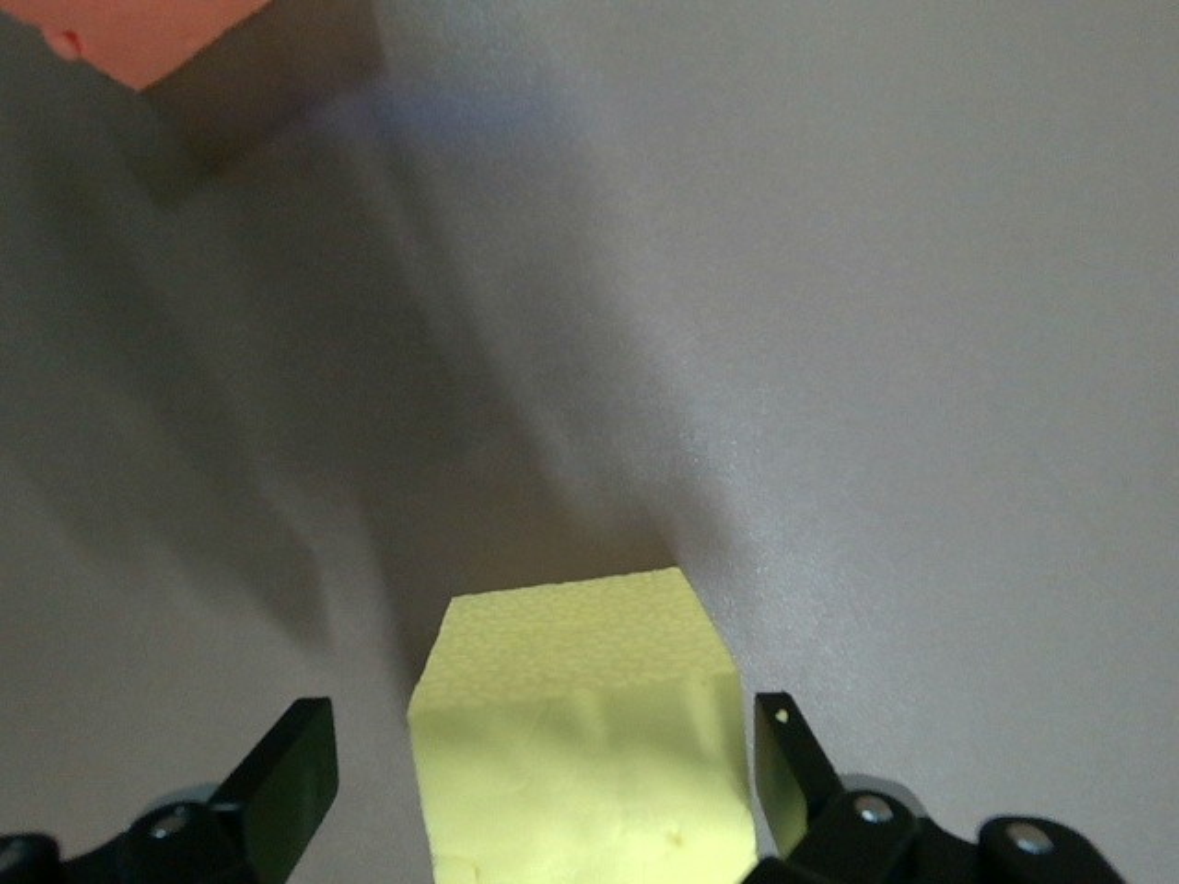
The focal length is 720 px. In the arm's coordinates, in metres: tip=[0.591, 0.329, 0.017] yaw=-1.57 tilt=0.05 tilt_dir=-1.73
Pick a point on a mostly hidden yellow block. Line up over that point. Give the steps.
Mostly hidden yellow block: pixel (581, 739)
Going straight down, the gripper lands at: (547, 704)
Error right in the picture: about 0.006 m
Error up in the picture: about 0.013 m (as if seen from straight overhead; perspective puts the point's pixel below the landing spot)
Picture right, in the arm's axes = (cos(yaw), sin(yaw)) = (cos(-1.57), sin(-1.57)) = (0.001, -1.000)
Picture up, in the arm's axes = (-sin(yaw), cos(yaw)) = (1.000, 0.001)
Move = error right * picture right + error up * picture up = 0.006 * (0.001, -1.000) + 0.013 * (1.000, 0.001) = (0.013, -0.006) m
Goal = tip + move = (0.591, 0.329) + (0.013, -0.006) = (0.604, 0.323) m
Length of the move = sqrt(0.013^2 + (-0.006)^2) = 0.014 m
Lined up to begin with (within 0.02 m)? 0.014 < 0.02, so yes
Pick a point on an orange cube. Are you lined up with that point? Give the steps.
Orange cube: pixel (159, 37)
Going straight down, the gripper lands at: (547, 704)
Error right in the picture: about -0.078 m
Error up in the picture: about 0.147 m
Picture right, in the arm's axes = (cos(yaw), sin(yaw)) = (cos(-1.57), sin(-1.57)) = (0.001, -1.000)
Picture up, in the arm's axes = (-sin(yaw), cos(yaw)) = (1.000, 0.001)
Move = error right * picture right + error up * picture up = -0.078 * (0.001, -1.000) + 0.147 * (1.000, 0.001) = (0.147, 0.078) m
Goal = tip + move = (0.591, 0.329) + (0.147, 0.078) = (0.738, 0.407) m
Length of the move = sqrt(0.147^2 + 0.078^2) = 0.166 m
Lined up (within 0.02 m)? 0.166 >= 0.02, so no
